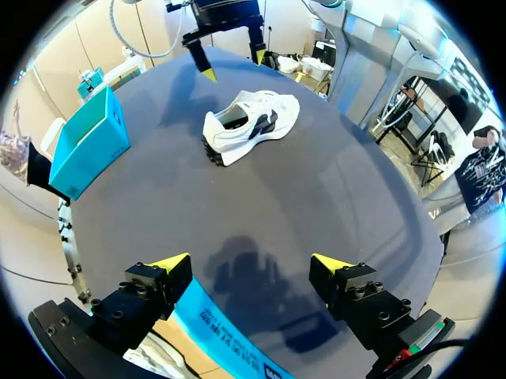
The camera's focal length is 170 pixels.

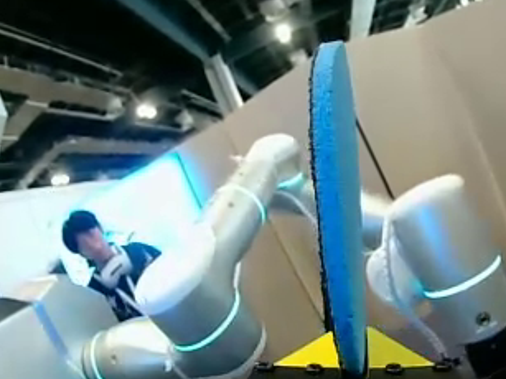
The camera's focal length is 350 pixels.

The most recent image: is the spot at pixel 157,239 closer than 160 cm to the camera no
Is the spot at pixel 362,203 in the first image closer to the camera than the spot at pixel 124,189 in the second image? yes
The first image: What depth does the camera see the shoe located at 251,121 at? 31.7 cm
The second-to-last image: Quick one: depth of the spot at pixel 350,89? 59.9 cm
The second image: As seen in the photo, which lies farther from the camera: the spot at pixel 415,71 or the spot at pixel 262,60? the spot at pixel 262,60
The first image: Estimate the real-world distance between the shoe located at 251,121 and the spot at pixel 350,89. 66.4 cm
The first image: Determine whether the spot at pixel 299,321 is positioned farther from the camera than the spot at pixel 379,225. no
